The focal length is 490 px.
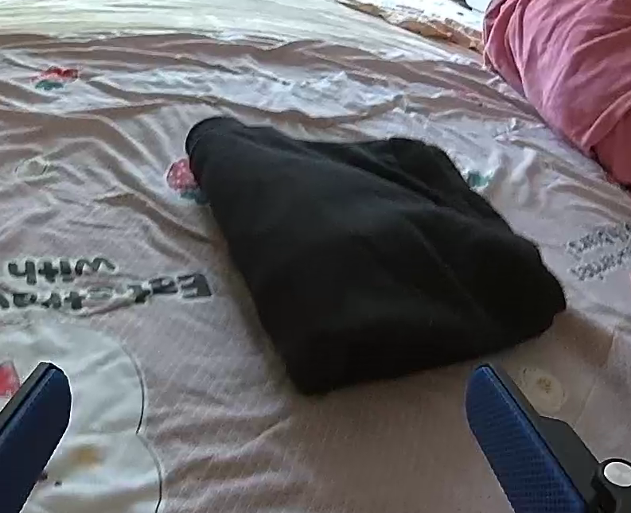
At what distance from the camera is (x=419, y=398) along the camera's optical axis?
0.263m

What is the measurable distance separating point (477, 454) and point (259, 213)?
0.186 metres

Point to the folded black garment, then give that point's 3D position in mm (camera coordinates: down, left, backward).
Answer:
(370, 270), at (8, -29, -258)

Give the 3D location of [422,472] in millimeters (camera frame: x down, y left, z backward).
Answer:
(108, -56, -226)

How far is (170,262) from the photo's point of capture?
31.8 centimetres

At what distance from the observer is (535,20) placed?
720mm

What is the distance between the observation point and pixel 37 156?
0.375 m

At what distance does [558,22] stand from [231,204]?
66.7 centimetres

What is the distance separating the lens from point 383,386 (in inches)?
10.47

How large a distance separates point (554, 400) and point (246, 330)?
19.9 cm

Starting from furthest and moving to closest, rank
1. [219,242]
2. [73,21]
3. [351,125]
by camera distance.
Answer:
1. [73,21]
2. [351,125]
3. [219,242]

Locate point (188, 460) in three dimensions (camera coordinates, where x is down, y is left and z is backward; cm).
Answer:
(9.4, 5.6, -20.5)

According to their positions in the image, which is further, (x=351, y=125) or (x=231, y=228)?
(x=351, y=125)

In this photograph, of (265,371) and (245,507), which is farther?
(265,371)

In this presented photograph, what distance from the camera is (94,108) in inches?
18.09

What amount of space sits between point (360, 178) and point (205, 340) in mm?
150

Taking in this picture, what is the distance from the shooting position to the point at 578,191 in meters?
0.544

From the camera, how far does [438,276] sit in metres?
0.278
